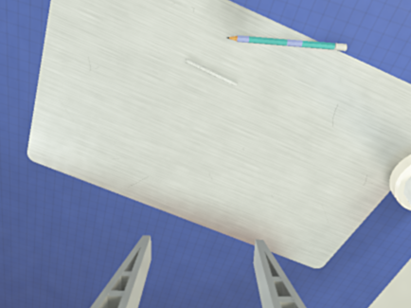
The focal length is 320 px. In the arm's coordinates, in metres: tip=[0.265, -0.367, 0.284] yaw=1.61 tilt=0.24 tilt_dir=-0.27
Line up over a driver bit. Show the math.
Driver bit: at (211, 72)
Spot straight below the gripper: (226, 68)
Gap right in the picture ≈ -0.017 m
Gap up in the picture ≈ -0.004 m
Picture right, in the arm's axes = (cos(yaw), sin(yaw)) = (cos(1.61), sin(1.61)) = (-0.039, 0.999)
Picture up, in the arm's axes = (-sin(yaw), cos(yaw)) = (-0.999, -0.039)
Move = gap right × picture right + gap up × picture up = -0.017 × (-0.039, 0.999) + (-0.004) × (-0.999, -0.039) = (0.005, -0.017) m
Goal = tip + move = (0.265, -0.367) + (0.005, -0.017) = (0.270, -0.384) m
Length of the move = √(0.005² + (-0.017)²) = 0.018 m
Already lined up (within 0.02 m)? 0.018 < 0.02, so yes
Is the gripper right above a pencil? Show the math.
Pencil: at (289, 43)
Spot straight below the gripper: (226, 68)
Gap right in the picture ≈ 0.069 m
Gap up in the picture ≈ 0.034 m
Picture right, in the arm's axes = (cos(yaw), sin(yaw)) = (cos(1.61), sin(1.61)) = (-0.039, 0.999)
Picture up, in the arm's axes = (-sin(yaw), cos(yaw)) = (-0.999, -0.039)
Move = gap right × picture right + gap up × picture up = 0.069 × (-0.039, 0.999) + 0.034 × (-0.999, -0.039) = (-0.037, 0.068) m
Goal = tip + move = (0.265, -0.367) + (-0.037, 0.068) = (0.228, -0.299) m
Length of the move = √((-0.037)² + 0.068²) = 0.077 m
Lined up (within 0.02 m)? 0.077 ≥ 0.02, so no
